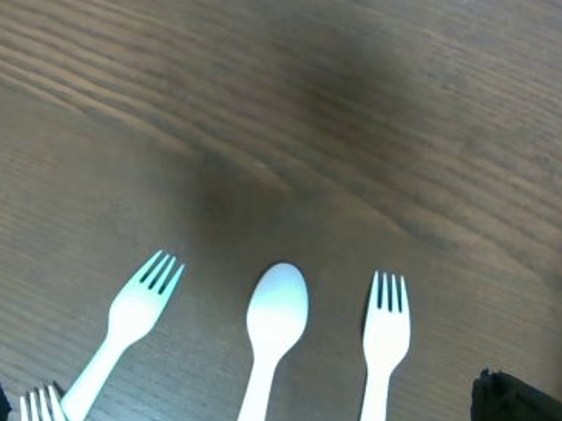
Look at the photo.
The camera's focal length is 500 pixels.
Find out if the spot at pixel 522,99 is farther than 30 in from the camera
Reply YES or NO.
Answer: NO
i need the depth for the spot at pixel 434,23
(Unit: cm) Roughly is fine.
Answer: Maybe 35 cm.
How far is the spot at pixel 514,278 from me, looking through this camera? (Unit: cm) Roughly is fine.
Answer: I'd say 32 cm.
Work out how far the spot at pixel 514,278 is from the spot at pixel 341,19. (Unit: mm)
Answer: Around 199 mm, point to point.
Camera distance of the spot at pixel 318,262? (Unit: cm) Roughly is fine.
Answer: The spot at pixel 318,262 sits about 30 cm away.
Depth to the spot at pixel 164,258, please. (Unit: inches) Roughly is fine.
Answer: It's 11 in away.
